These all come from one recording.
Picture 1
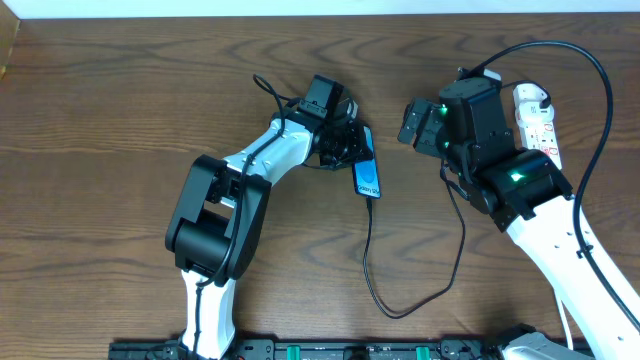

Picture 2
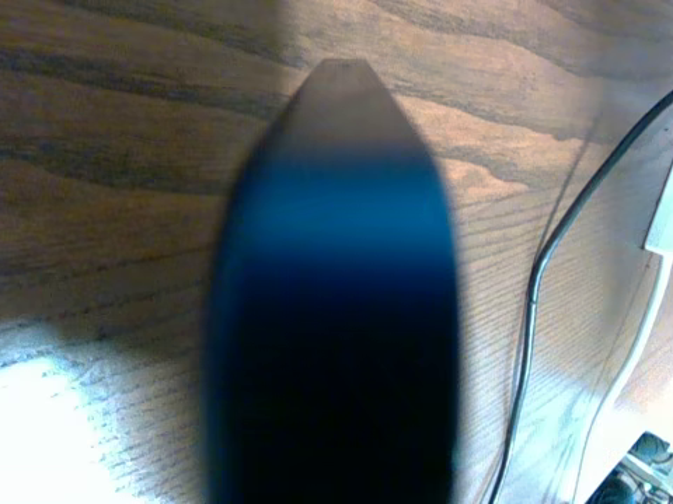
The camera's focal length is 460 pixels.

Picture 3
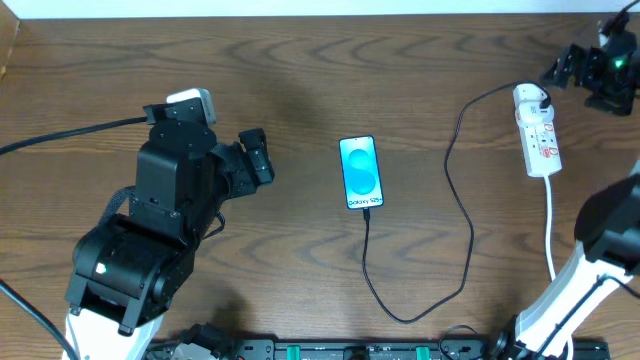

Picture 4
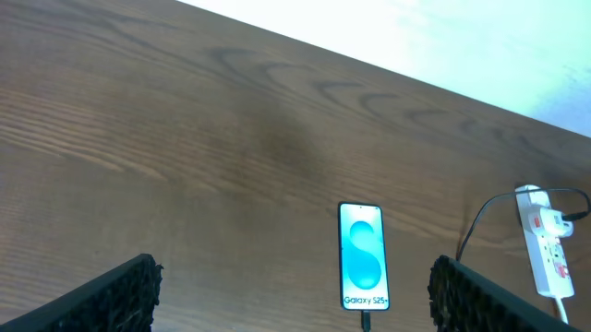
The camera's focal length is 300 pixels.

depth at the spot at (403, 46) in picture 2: 118 mm
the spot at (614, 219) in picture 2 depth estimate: 275 mm
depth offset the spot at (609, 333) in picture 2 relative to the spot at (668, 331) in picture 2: -174 mm
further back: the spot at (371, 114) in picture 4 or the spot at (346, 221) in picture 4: the spot at (371, 114) in picture 4
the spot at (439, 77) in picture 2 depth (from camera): 131 mm
